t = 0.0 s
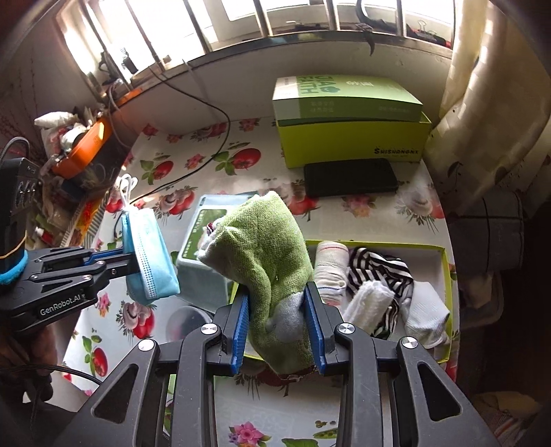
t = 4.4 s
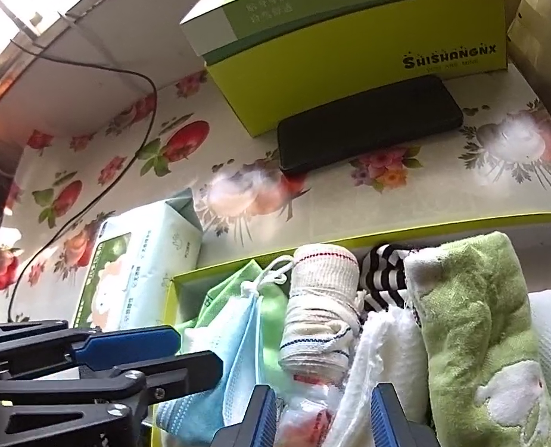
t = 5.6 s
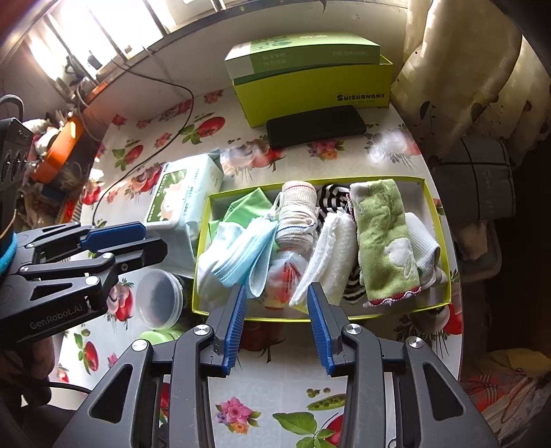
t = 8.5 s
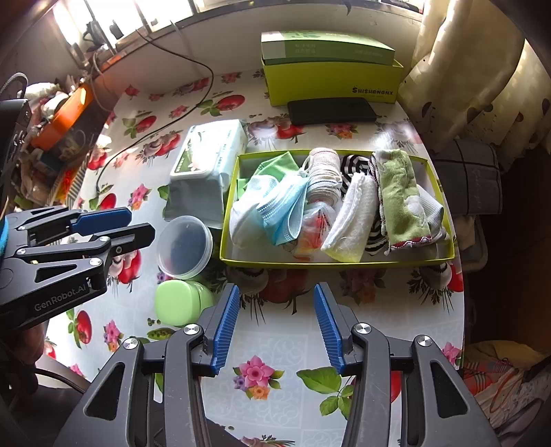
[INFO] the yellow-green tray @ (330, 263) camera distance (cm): 20.8
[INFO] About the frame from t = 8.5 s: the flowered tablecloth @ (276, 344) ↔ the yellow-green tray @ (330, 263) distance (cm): 11.1
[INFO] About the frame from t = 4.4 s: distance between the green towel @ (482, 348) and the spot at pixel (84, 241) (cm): 45.4
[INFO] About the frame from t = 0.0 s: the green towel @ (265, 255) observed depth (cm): 11.0
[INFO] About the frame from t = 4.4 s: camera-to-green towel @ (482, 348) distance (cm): 11.9
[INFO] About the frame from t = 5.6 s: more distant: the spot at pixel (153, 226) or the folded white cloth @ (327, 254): spot at pixel (153, 226)
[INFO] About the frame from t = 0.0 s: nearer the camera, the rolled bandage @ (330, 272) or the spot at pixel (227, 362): spot at pixel (227, 362)
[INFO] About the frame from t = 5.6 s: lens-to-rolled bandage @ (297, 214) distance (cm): 21.2
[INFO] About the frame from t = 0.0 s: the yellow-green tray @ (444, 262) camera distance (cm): 21.5
